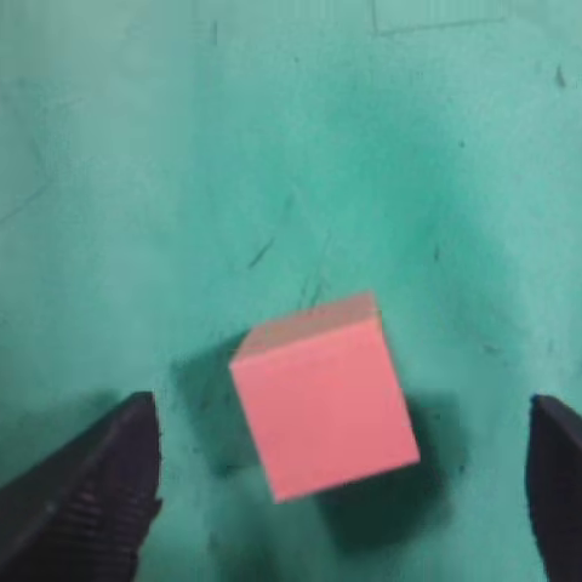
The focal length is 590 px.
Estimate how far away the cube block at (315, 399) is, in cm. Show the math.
True size ≈ 3.0 cm
Edges: (245, 420), (396, 376)
Apparent size = √((396 − 245)² + (420 − 376)²) = 157 px
Depth = focal length × true size / apparent size = 590 × 3.0 / 157 = 11.3 cm
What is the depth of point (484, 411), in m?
0.11
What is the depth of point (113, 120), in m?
0.14
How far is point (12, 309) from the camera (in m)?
0.14
